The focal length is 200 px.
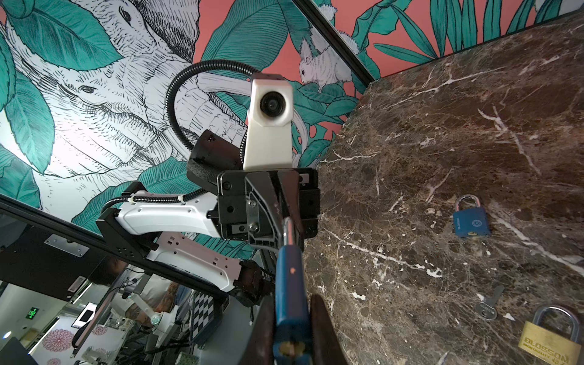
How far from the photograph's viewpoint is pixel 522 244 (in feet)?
0.817

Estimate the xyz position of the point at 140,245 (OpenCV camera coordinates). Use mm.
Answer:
(-283, 100, 388)

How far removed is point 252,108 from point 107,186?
75.0 centimetres

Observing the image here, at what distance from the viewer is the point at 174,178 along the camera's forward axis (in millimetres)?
718

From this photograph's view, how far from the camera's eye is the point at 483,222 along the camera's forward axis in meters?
0.280

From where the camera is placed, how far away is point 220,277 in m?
0.468

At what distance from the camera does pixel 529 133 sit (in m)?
0.302

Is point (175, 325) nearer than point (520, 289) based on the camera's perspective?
No

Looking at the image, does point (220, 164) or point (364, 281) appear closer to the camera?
point (220, 164)

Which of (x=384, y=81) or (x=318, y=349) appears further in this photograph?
(x=384, y=81)

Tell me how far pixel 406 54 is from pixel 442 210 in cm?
52.6

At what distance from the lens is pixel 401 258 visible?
35.6 centimetres

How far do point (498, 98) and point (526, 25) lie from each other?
193mm

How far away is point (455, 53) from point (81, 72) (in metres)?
1.000

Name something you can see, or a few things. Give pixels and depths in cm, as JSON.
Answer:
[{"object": "loose key", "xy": [488, 305], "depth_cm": 24.5}]

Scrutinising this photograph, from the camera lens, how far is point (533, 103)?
12.46 inches

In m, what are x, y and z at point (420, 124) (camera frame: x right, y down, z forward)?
(0.308, -0.143, 0.480)

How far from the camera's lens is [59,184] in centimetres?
62.7
